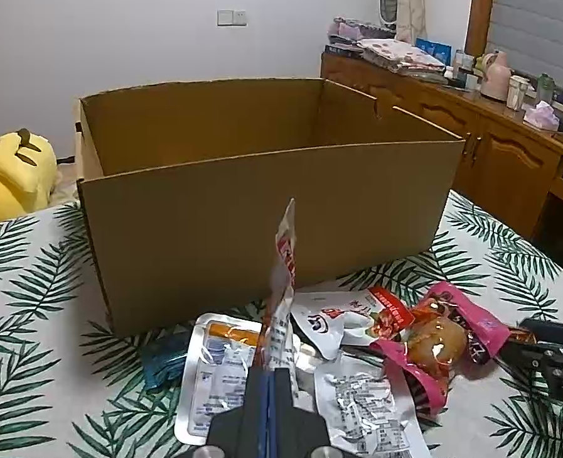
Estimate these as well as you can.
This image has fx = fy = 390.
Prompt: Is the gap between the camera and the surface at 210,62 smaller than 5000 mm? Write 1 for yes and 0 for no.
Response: 1

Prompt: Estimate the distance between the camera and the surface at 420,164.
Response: 295 mm.

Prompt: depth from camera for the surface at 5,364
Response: 212 mm.

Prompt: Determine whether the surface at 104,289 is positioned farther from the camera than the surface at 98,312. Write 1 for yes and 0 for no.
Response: 0

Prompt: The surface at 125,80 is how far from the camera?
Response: 1781 mm.

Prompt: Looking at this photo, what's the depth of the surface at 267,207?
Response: 246 mm.

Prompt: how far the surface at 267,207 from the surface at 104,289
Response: 116 mm.

